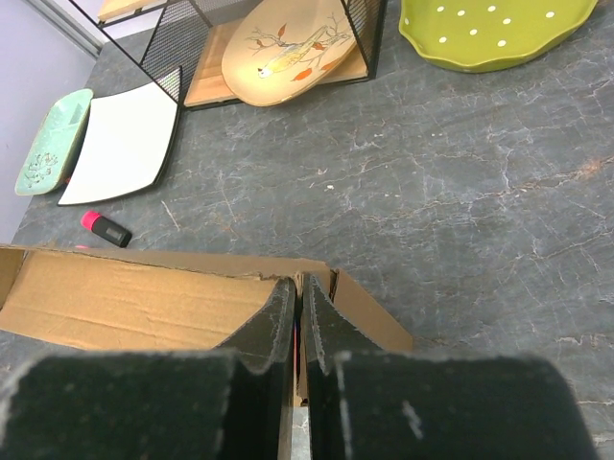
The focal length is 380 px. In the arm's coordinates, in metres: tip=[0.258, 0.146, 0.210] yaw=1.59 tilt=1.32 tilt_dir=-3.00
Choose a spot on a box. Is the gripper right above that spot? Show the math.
Box: pixel (90, 299)
Going straight down, the gripper lands at: (406, 345)
Error right in the picture: about -0.161 m
Error up in the picture: about 0.016 m
Picture right, in the arm's axes = (cos(yaw), sin(yaw)) = (cos(1.59), sin(1.59)) = (-0.019, 1.000)
Picture up, in the arm's axes = (-sin(yaw), cos(yaw)) = (-1.000, -0.019)
Move = error right * picture right + error up * picture up = -0.161 * (-0.019, 1.000) + 0.016 * (-1.000, -0.019) = (-0.013, -0.161) m
New position = tip + move = (0.258, 0.146) + (-0.013, -0.161) = (0.245, -0.015) m
Length of the move = sqrt((-0.013)^2 + (-0.161)^2) = 0.162 m
Lined up (within 0.02 m)? 0.162 >= 0.02, so no
